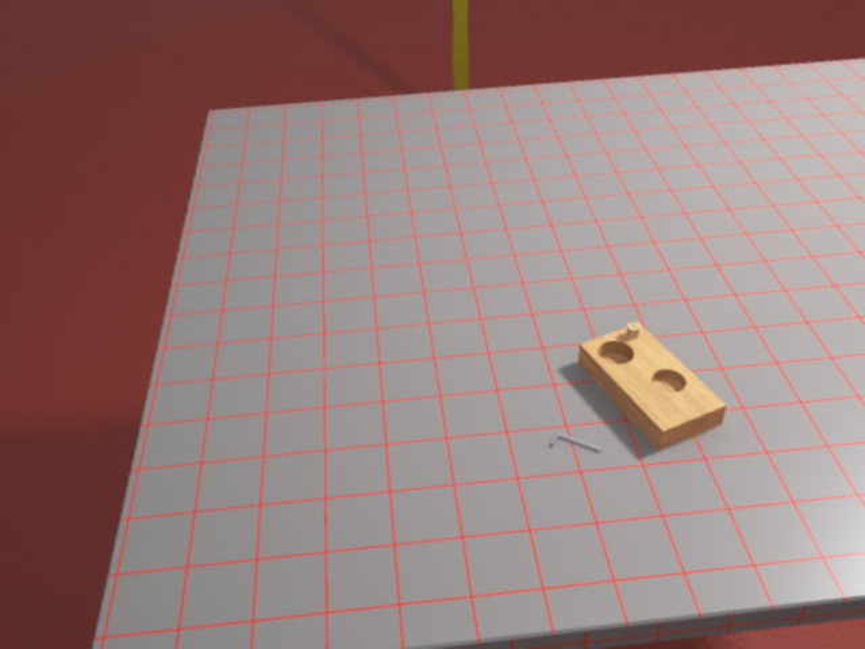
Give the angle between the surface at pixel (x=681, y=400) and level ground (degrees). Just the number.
0
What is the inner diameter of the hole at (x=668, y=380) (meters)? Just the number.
0.031
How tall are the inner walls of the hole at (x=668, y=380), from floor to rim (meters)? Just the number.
0.011
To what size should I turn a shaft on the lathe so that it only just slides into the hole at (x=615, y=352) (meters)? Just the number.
0.034
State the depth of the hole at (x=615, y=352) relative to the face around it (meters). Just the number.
0.015
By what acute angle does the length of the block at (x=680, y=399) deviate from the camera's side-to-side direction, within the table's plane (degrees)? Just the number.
64
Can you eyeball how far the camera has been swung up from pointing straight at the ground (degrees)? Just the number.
51
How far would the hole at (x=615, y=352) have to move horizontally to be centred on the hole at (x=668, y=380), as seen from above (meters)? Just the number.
0.058
